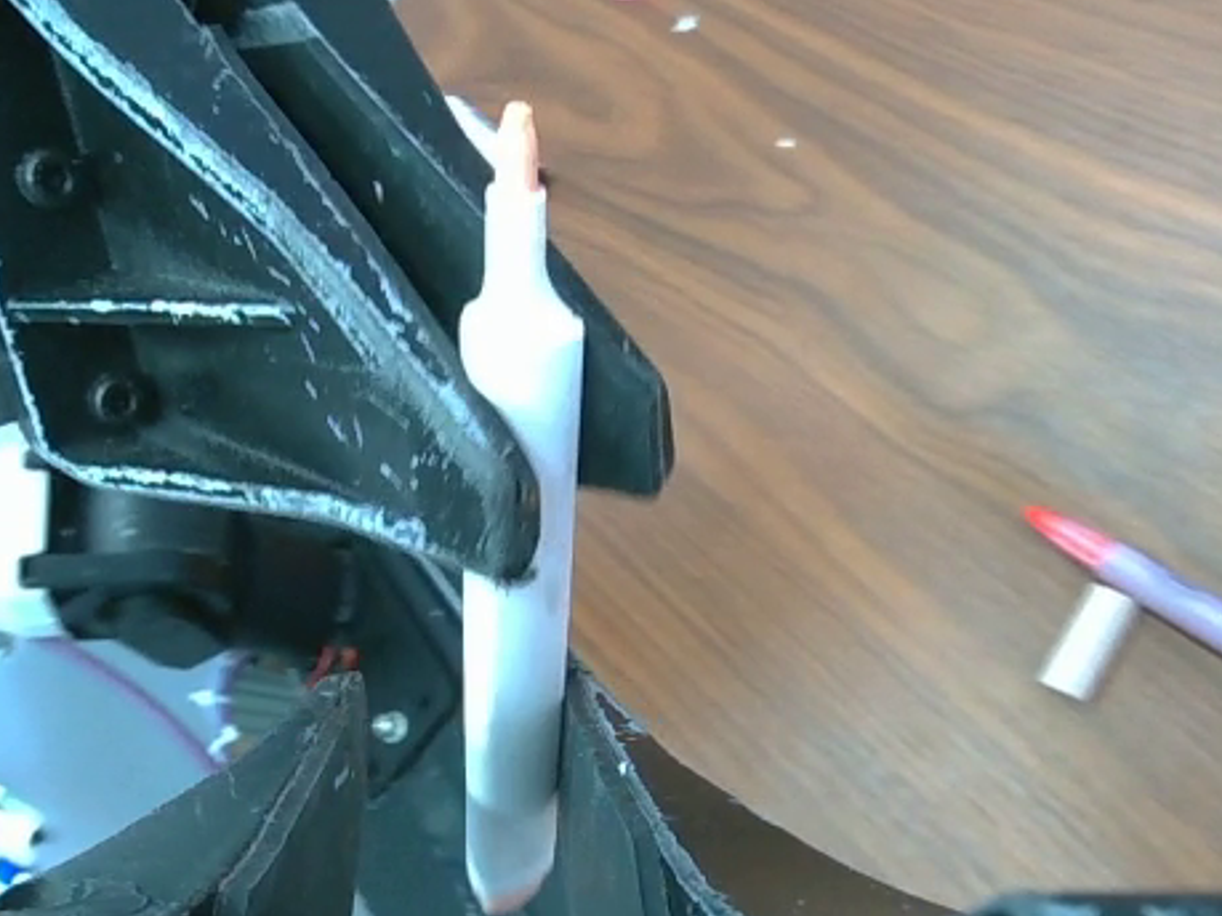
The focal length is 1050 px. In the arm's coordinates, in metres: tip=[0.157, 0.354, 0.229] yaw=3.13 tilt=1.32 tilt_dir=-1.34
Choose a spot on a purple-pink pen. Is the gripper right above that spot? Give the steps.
Purple-pink pen: at (1191, 613)
Where the gripper would land: (982, 821)
Offset right in the picture ≈ 0.062 m
Offset up in the picture ≈ 0.046 m
Picture right, in the arm's axes = (cos(yaw), sin(yaw)) = (cos(3.13), sin(3.13)) = (-1.000, 0.012)
Picture up, in the arm's axes = (-sin(yaw), cos(yaw)) = (-0.012, -1.000)
Move = offset right * picture right + offset up * picture up = 0.062 * (-1.000, 0.012) + 0.046 * (-0.012, -1.000) = (-0.063, -0.045) m
Target = tip + move = (0.157, 0.354) + (-0.063, -0.045) = (0.094, 0.309) m
Distance to move = sqrt((-0.063)^2 + (-0.045)^2) = 0.077 m
Lined up (within 0.02 m)? 0.077 >= 0.02, so no
